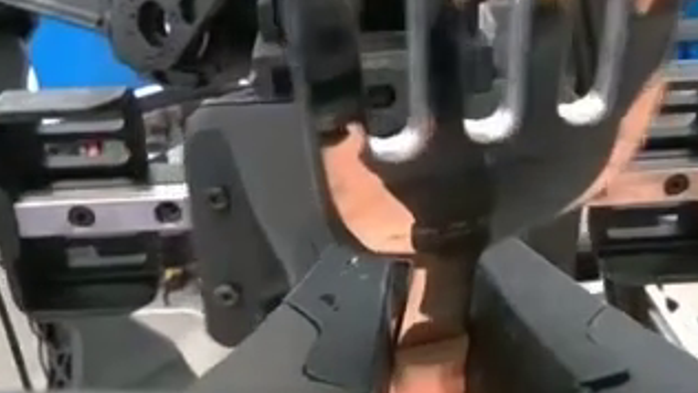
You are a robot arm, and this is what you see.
### What's the depth to the spot at pixel (233, 369) (centimeters)? Round it. Answer in a sentence.
The spot at pixel (233, 369) lies at roughly 6 cm from the camera.

### the depth at the spot at pixel (672, 157) (centimeters)? Round it. Answer in a sentence.
The distance from the camera to the spot at pixel (672, 157) is 17 cm.

### What's the camera depth reading for the spot at pixel (434, 226) (centimeters)? Round it. Answer in a sentence.
Seen from the camera, the spot at pixel (434, 226) lies at a depth of 8 cm.

